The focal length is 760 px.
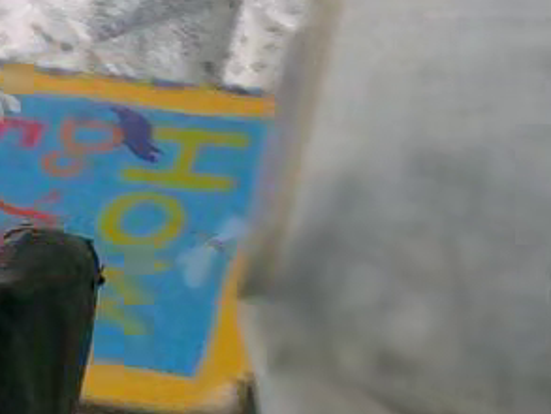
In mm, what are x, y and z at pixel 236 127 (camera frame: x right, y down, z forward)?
(-17, -35, 339)

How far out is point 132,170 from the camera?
32.0cm

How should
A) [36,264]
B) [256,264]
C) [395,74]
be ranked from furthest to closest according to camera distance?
[256,264] → [395,74] → [36,264]

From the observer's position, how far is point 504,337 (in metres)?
0.18

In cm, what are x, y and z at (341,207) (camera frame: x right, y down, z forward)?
(1.7, 0.0, 19.5)

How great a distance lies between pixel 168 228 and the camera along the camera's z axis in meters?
0.30

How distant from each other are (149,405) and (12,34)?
248mm

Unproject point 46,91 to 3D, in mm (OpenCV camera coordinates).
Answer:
(-108, -54, 363)

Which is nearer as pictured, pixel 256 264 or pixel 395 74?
pixel 395 74

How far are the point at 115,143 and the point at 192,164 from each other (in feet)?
0.12

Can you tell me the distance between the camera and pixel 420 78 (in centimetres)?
18.4

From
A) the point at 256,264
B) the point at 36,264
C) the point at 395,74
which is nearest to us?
the point at 36,264

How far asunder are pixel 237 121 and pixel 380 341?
16.7cm

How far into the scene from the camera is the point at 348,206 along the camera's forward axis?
0.635 feet

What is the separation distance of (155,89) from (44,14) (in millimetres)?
104

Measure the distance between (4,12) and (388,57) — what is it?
30.1 cm

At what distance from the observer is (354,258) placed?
0.20m

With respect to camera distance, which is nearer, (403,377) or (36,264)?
(36,264)

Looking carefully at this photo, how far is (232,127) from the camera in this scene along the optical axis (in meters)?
0.34

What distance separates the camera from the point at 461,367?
0.611ft

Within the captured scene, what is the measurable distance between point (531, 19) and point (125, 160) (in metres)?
0.20

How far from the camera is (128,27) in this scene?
0.41m
